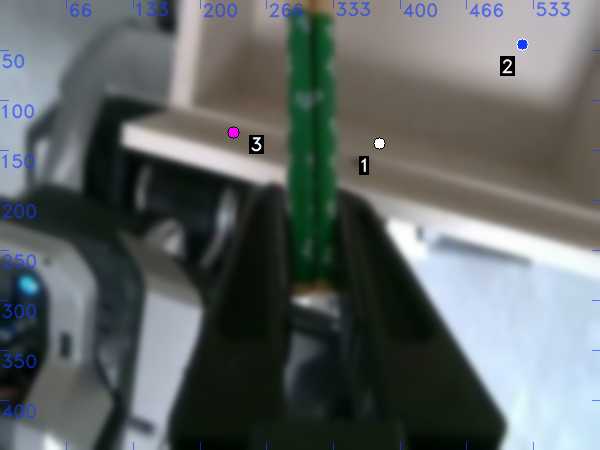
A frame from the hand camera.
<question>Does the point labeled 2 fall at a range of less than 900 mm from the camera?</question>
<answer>yes</answer>
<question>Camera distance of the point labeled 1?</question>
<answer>around 434 mm</answer>
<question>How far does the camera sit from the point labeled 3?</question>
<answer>around 350 mm</answer>
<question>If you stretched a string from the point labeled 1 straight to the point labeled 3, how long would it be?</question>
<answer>around 152 mm</answer>
